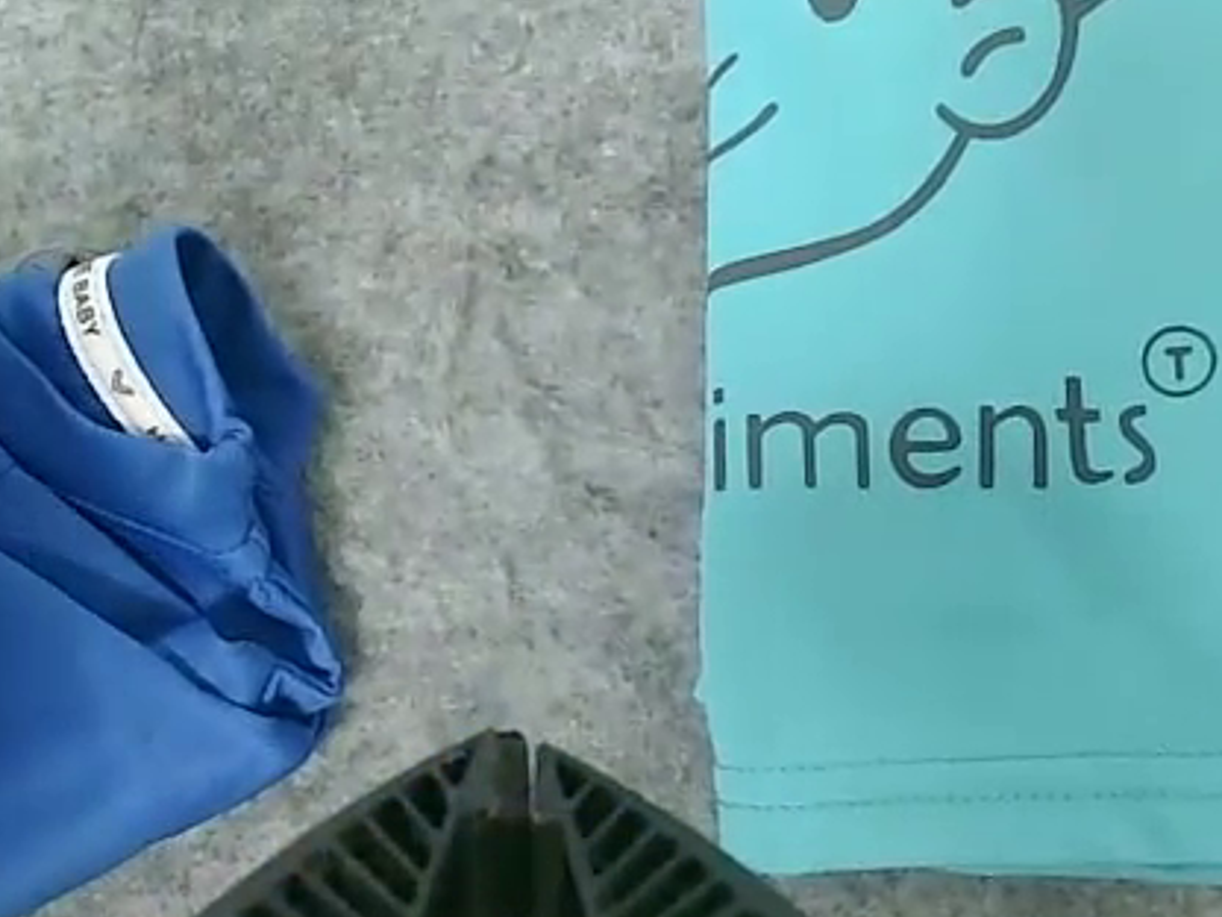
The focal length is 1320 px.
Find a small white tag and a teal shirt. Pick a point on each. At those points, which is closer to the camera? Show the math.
Small white tag: pixel (86, 313), depth ≈ 25.2 cm
Teal shirt: pixel (1117, 327), depth ≈ 21.5 cm
Comparison: 21.5 < 25.2
Closer: teal shirt
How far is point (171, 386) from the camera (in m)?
0.251
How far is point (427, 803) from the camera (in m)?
0.123
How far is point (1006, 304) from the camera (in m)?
0.216
